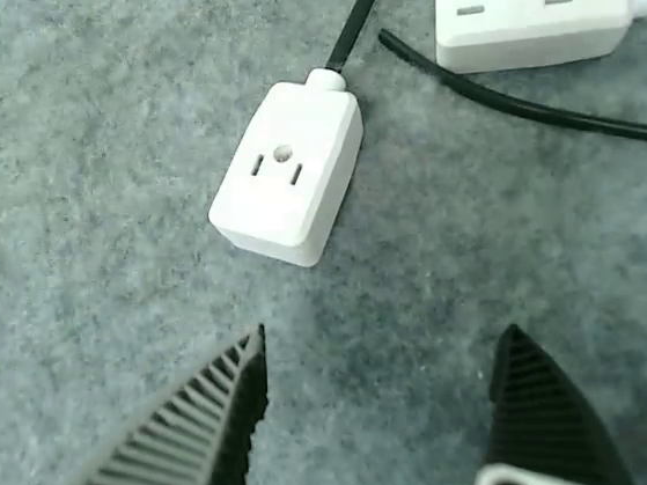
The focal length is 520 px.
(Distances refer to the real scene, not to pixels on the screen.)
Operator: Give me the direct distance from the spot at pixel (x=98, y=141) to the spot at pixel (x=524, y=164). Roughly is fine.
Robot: about 6 inches
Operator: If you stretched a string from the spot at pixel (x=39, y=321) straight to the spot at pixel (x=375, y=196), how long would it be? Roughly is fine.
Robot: about 5 inches
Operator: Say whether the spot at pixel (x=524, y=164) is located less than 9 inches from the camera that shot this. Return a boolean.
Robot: true
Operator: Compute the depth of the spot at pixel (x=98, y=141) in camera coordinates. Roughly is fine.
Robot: about 7 inches
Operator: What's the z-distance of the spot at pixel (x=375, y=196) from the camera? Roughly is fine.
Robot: about 6 inches
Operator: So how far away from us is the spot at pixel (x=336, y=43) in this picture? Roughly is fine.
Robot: about 7 inches
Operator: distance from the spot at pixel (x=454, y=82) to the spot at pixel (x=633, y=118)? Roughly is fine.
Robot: about 2 inches
